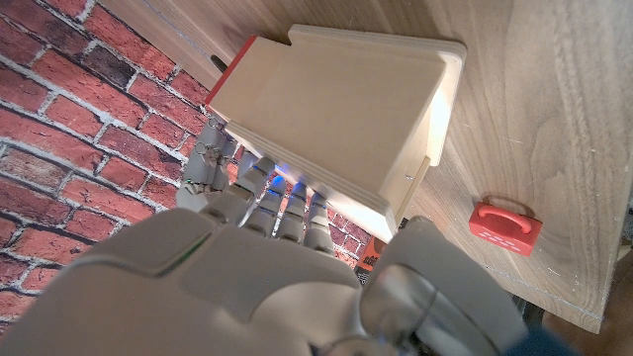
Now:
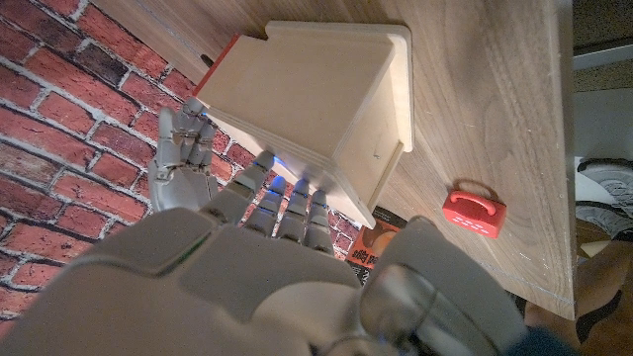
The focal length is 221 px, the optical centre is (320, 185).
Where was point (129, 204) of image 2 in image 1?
[137, 208]
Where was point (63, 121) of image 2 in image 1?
[71, 124]
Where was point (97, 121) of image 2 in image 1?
[105, 124]
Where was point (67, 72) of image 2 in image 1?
[75, 75]
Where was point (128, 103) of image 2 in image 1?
[135, 106]
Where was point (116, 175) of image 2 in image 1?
[124, 179]
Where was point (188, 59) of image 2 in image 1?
[197, 61]
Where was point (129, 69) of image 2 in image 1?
[136, 71]
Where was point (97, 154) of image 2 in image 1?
[105, 158]
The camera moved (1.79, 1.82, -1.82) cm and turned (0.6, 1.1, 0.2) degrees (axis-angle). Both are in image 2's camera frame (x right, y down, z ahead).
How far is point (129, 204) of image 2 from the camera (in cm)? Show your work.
Match in image 1: (137, 208)
Lens distortion: small
With the camera's turn undone = (137, 208) rotated by (-0.6, -1.1, -0.2) degrees = (130, 211)
Shift in y = 211 - 204 = 7 px, too small to triangulate
Estimated depth ≈ 63.2 cm
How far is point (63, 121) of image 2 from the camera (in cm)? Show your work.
Match in image 1: (71, 124)
Lens distortion: small
With the camera's turn undone = (71, 124) rotated by (-0.6, -1.1, -0.2) degrees = (62, 126)
Shift in y = 126 - 121 = 5 px, too small to triangulate
Estimated depth ≈ 53.3 cm
